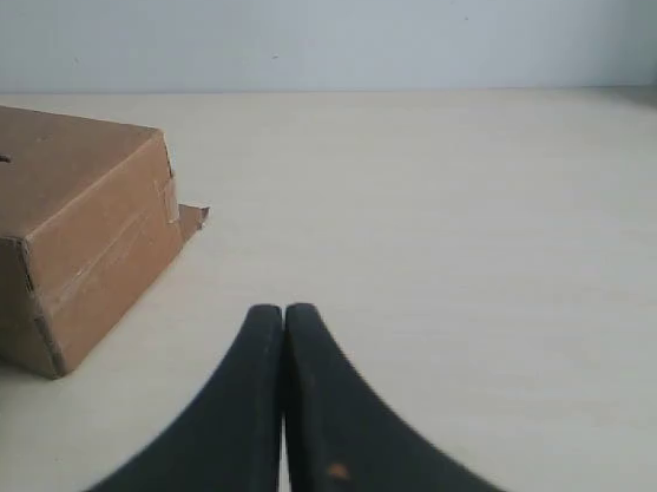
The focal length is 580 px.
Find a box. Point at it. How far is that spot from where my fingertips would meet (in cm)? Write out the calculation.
Where the fingertips would meet: at (285, 349), depth ≈ 12.0 cm
Box: at (32, 222), depth ≈ 30.5 cm
Forward = object depth − fingertip depth = 30.5 − 12.0 = 18.5 cm
Right of the fingertips ≈ -12.9 cm
Down from the fingertips ≈ -1.5 cm
Total distance = √(forward² + right² + down²) = √(18.5² + (-12.9)² + (-1.5)²) = 22.6 cm
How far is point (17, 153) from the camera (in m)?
0.373
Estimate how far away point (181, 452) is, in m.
0.067
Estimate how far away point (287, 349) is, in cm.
9.5
